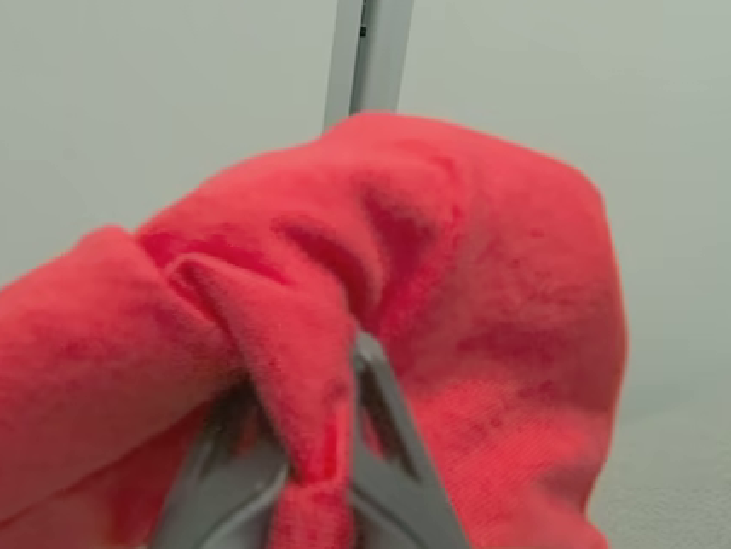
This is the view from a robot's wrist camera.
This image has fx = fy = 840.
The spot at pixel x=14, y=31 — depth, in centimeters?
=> 55.5 cm
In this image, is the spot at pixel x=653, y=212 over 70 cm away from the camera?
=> yes
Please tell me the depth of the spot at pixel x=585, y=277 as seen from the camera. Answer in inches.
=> 4.3 in
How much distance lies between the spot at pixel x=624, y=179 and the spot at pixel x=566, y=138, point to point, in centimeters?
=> 13.3 cm
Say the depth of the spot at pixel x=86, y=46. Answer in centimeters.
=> 59.0 cm
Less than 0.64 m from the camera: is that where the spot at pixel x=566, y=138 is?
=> no
